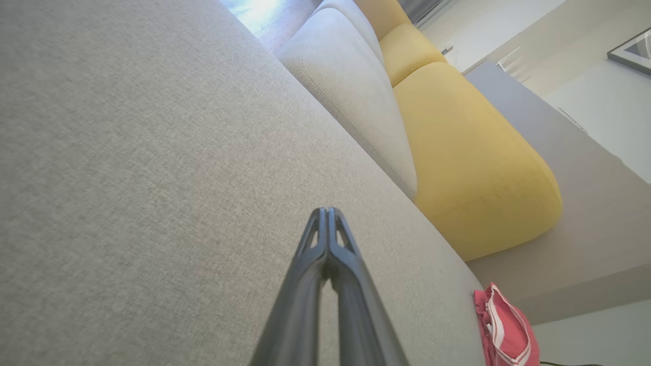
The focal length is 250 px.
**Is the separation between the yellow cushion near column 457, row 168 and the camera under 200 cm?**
Yes

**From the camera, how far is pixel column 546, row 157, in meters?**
Approximately 0.934 m

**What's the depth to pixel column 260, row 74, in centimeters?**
Approximately 31.5 cm

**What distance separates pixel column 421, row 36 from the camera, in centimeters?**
Approximately 189.8 cm

